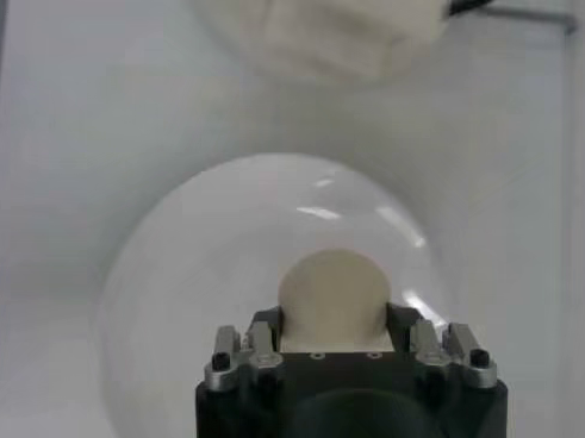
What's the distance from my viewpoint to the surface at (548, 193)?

45.4 centimeters

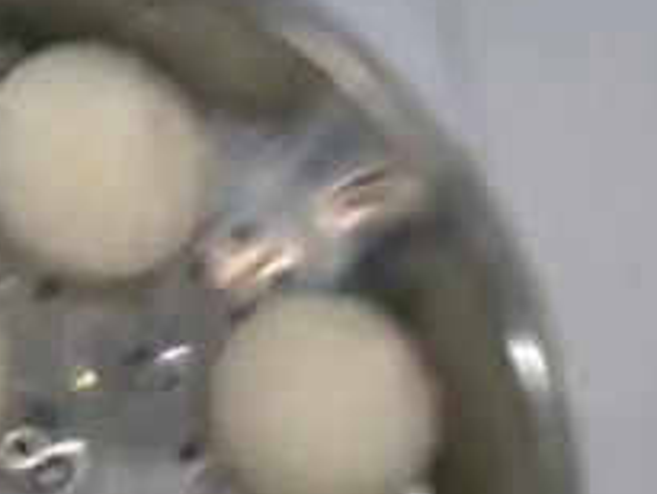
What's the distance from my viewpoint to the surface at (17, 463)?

30.0 centimeters

